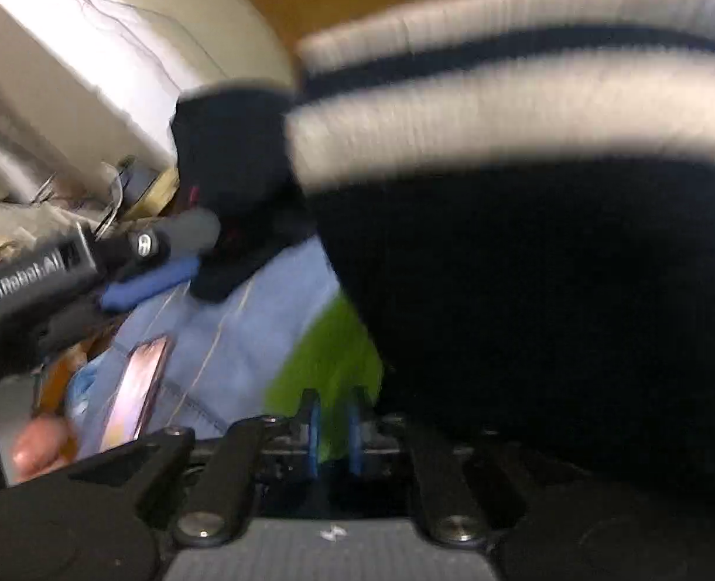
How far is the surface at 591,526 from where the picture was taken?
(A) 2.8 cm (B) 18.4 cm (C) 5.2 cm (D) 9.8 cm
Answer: C
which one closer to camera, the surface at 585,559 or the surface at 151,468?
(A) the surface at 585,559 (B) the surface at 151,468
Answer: A
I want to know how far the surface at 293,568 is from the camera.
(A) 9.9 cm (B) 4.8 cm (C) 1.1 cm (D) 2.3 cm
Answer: B
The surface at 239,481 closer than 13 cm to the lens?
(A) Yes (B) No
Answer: A
